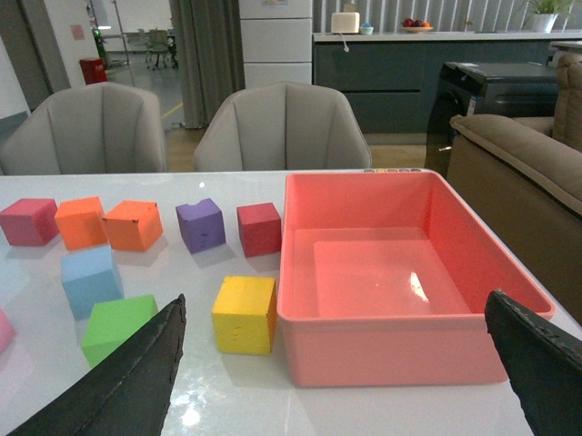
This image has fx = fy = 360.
How much distance separates the camera from pixel (225, 381)? Tell me briefly.
Depth: 37.9 cm.
Which of pixel (178, 215) and pixel (257, 104) is at the front, depth-wise? Answer in a sentence.
Pixel (178, 215) is nearer.
Pixel (297, 126) — depth? Tell me briefly.
Roughly 106.0 cm from the viewpoint.
Compute the depth of pixel (177, 391) in camera coordinates. Answer in a sentence.
The depth is 37.1 cm.
Need depth of pixel (296, 312) from the camera. Tell me briefly.
46.1 cm.
Along the viewing direction, how far away is pixel (368, 421)? Tell me briefly.
Estimated at 34.0 cm.
